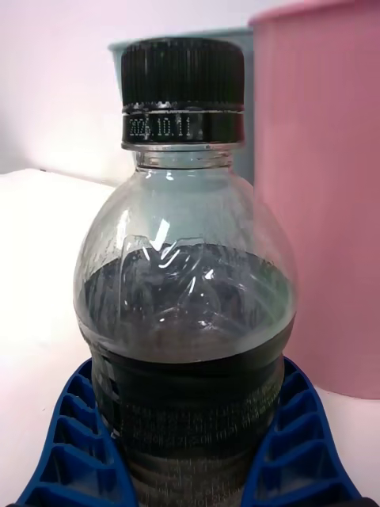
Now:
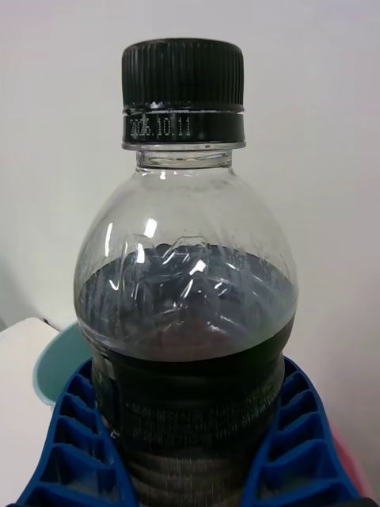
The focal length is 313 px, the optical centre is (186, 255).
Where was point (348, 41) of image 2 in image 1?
out of view
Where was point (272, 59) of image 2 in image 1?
out of view
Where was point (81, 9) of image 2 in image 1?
out of view
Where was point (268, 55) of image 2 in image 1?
out of view
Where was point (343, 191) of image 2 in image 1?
out of view
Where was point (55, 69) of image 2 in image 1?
out of view
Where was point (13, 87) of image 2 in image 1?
out of view
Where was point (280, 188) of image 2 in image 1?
out of view
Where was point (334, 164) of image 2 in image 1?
out of view
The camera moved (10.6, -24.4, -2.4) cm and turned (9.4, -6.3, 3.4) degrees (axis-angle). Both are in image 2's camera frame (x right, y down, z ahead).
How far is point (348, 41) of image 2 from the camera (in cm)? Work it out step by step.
Match in image 1: out of view, so can't triangulate
Depth ≈ 18.0 cm
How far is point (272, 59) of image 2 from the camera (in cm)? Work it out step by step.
Match in image 1: out of view, so can't triangulate
Depth ≈ 21.0 cm
